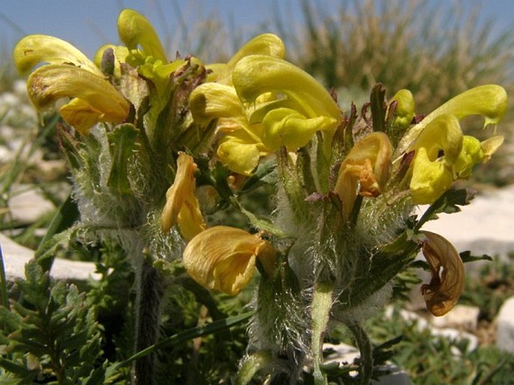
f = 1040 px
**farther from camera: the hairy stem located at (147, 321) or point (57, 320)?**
Of the hairy stem located at (147, 321) and point (57, 320), the more remote from the camera is the hairy stem located at (147, 321).

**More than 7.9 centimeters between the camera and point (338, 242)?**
Yes

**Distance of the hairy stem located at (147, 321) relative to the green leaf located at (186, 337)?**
The Euclidean distance from the green leaf located at (186, 337) to the hairy stem located at (147, 321) measures 0.9 centimeters.

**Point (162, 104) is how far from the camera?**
Judging by eye, point (162, 104) is 17.4 centimeters from the camera.

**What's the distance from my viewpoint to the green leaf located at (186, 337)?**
The green leaf located at (186, 337) has a depth from the camera of 17.9 centimeters.

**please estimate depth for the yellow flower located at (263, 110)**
The estimated depth of the yellow flower located at (263, 110) from the camera is 16.3 centimeters.

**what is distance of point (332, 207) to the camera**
In camera coordinates, point (332, 207) has a depth of 16.1 centimeters.

